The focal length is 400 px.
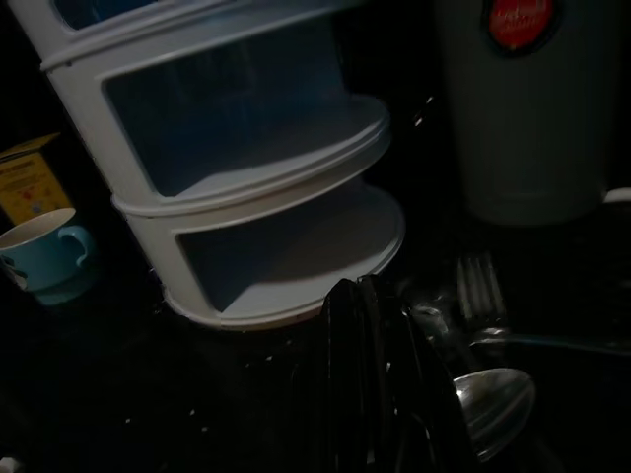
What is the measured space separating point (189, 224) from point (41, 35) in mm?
129

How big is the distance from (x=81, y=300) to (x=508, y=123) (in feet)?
1.384

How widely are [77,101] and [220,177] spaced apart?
92mm

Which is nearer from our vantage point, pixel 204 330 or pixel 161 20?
pixel 161 20

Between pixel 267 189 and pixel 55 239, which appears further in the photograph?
pixel 55 239

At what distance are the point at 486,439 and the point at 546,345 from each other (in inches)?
2.97

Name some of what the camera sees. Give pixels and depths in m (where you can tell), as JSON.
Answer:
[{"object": "blue cup", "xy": [49, 256], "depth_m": 0.388}, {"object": "white tiered rack", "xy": [247, 168]}]

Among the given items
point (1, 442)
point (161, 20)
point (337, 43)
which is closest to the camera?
point (161, 20)

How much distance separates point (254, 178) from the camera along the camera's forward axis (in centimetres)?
25.2

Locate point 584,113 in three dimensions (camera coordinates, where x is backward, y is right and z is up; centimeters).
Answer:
(-27.6, 18.3, 8.2)

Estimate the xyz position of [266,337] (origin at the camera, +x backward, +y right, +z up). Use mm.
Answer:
(-295, -38, -78)

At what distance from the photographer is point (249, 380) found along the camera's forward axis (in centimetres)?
26.3

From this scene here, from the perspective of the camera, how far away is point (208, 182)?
0.266m

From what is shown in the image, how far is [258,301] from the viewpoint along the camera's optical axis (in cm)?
30.5

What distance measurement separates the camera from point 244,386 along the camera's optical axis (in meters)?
0.259

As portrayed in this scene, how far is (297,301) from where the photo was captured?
11.63 inches

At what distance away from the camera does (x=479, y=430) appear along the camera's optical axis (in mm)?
181

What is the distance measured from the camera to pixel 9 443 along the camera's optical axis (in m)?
0.264
